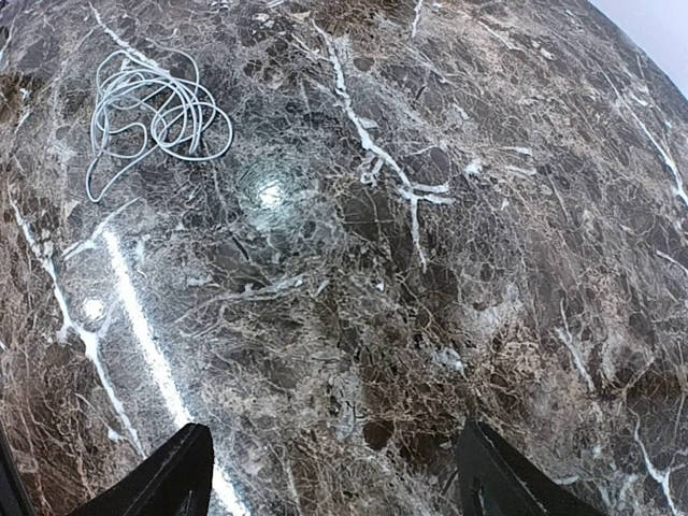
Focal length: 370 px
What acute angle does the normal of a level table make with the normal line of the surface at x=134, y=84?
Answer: 0 degrees
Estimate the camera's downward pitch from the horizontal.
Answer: 72 degrees
